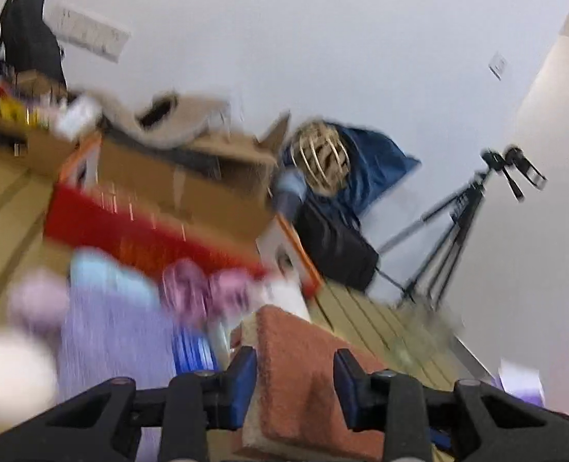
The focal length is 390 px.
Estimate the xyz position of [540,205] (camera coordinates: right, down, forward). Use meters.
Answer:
(1.612, -0.194, 2.049)

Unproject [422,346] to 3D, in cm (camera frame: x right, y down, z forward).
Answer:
(19.9, 16.5, 51.5)

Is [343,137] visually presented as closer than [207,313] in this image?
No

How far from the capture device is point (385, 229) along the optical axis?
4.698 feet

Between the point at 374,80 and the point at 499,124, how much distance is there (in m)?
0.630

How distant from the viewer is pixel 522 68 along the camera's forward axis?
4.260 ft

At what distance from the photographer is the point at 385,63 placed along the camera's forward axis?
1.155 meters

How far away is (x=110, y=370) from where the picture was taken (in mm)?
200

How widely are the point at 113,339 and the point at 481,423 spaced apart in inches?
8.45

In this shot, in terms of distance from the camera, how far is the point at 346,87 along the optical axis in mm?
1158

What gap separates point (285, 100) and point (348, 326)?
0.778m

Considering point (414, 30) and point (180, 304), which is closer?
point (180, 304)

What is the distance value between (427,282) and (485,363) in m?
1.149

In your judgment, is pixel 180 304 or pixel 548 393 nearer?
pixel 180 304

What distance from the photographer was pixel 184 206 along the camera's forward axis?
587mm

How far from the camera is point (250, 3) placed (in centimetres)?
97.0

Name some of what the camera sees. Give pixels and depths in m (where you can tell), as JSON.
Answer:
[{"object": "rust-brown scouring sponge", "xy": [302, 355]}, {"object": "red box", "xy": [131, 231], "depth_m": 0.354}, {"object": "lilac cloth pouch", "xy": [111, 344], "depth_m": 0.214}]

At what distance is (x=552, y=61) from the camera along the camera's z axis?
2.263 meters
